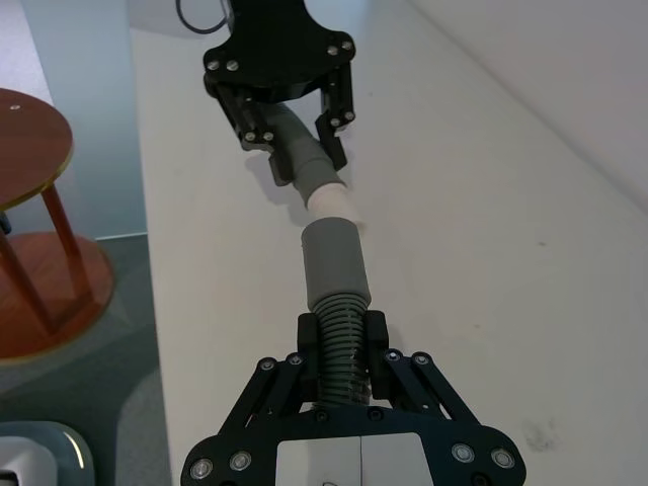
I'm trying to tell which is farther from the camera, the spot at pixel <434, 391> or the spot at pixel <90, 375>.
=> the spot at pixel <90, 375>
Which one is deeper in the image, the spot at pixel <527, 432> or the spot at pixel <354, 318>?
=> the spot at pixel <527, 432>
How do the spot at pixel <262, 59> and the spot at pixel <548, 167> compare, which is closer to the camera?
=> the spot at pixel <262, 59>
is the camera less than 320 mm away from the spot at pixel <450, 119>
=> no
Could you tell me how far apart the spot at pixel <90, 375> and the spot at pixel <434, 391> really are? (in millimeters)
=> about 938 mm
